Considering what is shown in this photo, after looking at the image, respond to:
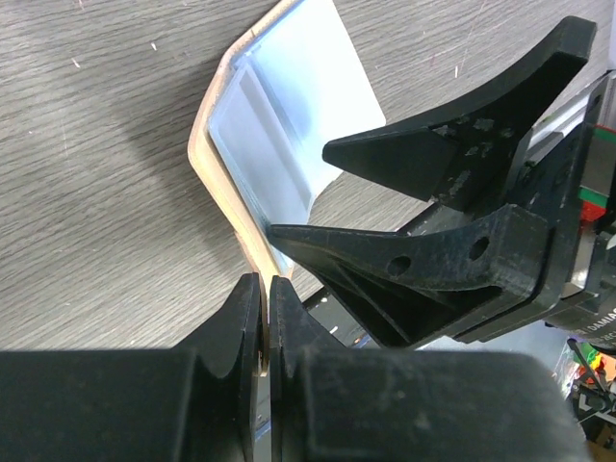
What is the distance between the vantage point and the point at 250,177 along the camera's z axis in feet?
0.63

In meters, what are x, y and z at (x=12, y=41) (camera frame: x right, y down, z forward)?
(-0.108, -0.070, 0.142)

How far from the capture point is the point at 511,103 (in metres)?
0.16

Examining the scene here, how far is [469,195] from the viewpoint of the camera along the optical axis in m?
0.21

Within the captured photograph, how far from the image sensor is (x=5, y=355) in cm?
3.1

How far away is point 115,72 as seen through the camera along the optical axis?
16.8 centimetres

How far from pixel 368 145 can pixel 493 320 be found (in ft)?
0.36

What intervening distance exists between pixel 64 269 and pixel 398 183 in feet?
0.54

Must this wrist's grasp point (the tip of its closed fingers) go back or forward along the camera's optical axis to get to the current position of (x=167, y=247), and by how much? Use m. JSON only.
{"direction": "forward", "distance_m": 0.054}

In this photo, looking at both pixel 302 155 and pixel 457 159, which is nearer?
pixel 457 159

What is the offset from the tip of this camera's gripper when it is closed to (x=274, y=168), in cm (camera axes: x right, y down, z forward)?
(0.0, -5.0, 6.0)

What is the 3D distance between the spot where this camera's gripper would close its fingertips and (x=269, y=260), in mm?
37

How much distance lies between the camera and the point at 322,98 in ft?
0.78

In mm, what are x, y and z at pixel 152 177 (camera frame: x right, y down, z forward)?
(-73, -25, 189)

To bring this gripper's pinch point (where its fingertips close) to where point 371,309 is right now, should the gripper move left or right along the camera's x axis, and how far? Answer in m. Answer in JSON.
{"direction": "right", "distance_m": 0.045}

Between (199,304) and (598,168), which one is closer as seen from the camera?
(598,168)

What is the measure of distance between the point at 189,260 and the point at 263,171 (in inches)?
2.40

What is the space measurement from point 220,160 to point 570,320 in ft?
0.45

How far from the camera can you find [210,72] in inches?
7.78

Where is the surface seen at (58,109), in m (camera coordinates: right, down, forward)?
(-0.100, -0.049, 0.156)

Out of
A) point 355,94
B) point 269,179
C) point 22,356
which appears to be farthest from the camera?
point 355,94

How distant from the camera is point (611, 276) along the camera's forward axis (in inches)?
4.96

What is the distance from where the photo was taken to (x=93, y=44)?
16.0 cm

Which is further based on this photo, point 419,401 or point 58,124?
point 58,124

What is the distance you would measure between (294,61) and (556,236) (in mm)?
156

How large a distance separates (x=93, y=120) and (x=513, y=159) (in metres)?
0.18

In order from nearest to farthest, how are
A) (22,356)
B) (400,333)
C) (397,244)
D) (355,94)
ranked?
(22,356) → (397,244) → (400,333) → (355,94)
